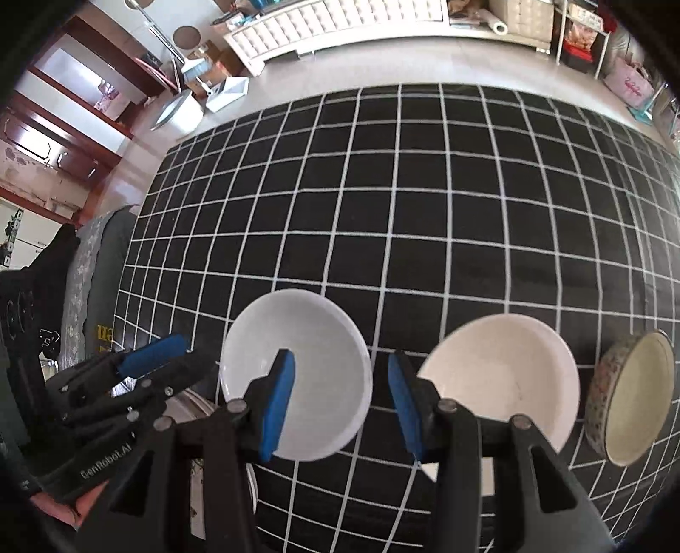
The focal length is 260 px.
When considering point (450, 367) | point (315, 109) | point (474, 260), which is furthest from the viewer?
point (315, 109)

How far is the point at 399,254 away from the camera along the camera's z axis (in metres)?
0.210

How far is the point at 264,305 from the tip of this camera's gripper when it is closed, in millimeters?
76

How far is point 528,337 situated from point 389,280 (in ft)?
0.383

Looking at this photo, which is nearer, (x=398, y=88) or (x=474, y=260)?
(x=474, y=260)

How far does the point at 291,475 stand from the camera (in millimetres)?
195

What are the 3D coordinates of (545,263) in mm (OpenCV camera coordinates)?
(171, -21, 168)

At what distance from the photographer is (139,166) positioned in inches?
57.01

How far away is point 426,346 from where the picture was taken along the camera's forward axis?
18.8cm

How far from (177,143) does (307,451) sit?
181.5cm

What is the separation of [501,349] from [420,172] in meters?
0.170

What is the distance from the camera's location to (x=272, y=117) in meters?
0.304

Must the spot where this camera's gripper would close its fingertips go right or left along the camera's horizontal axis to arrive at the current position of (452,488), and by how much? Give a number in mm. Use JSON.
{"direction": "right", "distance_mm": 25}

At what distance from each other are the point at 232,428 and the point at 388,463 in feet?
0.545

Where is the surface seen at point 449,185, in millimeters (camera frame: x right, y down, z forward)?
(98, -93, 208)

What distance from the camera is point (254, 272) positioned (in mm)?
250

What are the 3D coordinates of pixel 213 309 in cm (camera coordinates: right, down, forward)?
(-14.0, 2.2, 25.9)

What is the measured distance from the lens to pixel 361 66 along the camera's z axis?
0.887 metres

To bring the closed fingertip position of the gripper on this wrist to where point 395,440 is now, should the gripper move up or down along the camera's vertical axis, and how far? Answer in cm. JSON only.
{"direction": "down", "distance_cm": 8.4}

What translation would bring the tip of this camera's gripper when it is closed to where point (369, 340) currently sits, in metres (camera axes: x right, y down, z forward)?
(0.022, 0.005, 0.074)

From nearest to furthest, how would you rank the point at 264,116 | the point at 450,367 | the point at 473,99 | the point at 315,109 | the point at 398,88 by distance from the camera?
the point at 450,367 → the point at 473,99 → the point at 398,88 → the point at 315,109 → the point at 264,116

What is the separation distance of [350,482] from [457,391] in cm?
12.3

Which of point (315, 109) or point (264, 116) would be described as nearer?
point (315, 109)

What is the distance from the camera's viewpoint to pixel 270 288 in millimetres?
240

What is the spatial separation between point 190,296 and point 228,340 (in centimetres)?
14.1

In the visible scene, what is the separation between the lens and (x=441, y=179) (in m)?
0.211

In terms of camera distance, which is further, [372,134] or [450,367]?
[372,134]
